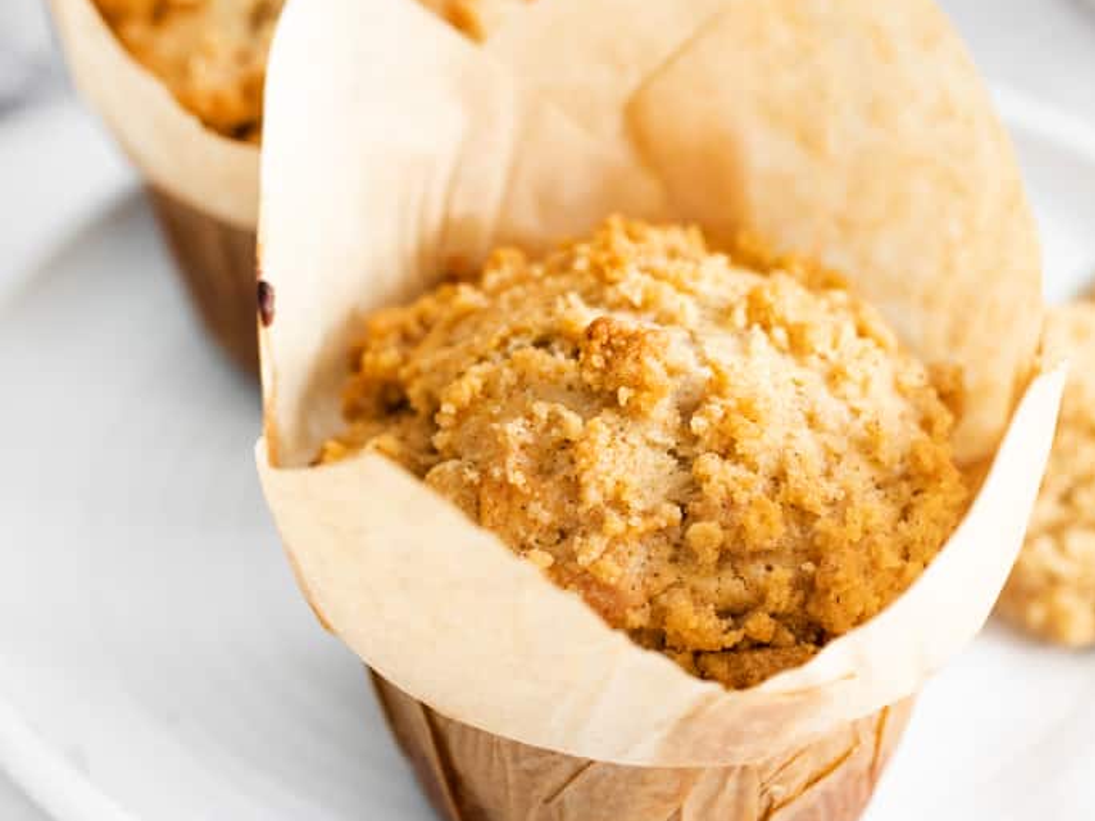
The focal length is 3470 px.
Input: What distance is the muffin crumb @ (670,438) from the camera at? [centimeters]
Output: ~39.8 cm
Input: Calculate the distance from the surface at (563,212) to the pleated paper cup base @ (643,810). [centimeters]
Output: ~8.9 cm
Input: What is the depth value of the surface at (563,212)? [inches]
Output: ~17.5 in
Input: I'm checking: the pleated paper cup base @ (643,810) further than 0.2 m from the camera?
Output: yes
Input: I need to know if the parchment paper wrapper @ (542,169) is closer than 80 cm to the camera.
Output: yes
